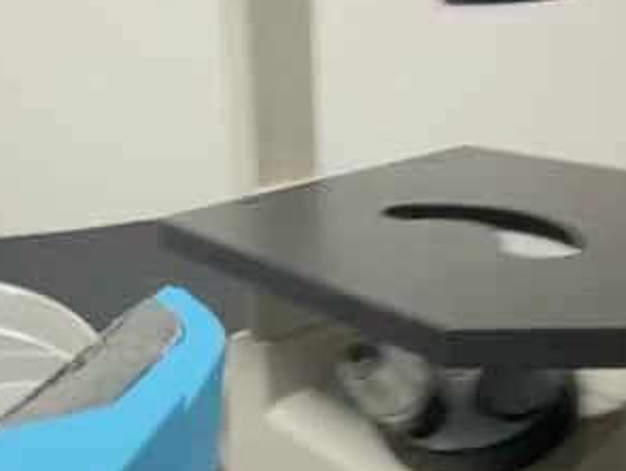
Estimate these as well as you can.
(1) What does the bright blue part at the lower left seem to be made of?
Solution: It seems to be made of plastic.
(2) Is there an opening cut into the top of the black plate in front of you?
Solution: Yes, the black plate has an opening in it.
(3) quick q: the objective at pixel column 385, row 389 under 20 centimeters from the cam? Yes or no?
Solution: No.
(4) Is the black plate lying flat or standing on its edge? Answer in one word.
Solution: Flat
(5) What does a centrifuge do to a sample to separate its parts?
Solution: Spins it very fast
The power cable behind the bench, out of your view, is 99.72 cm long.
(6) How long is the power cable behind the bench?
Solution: The power cable is 99.72 cm long.
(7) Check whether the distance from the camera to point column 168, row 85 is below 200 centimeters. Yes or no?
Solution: Yes.
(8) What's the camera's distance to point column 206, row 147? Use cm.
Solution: 108.7 centimeters.
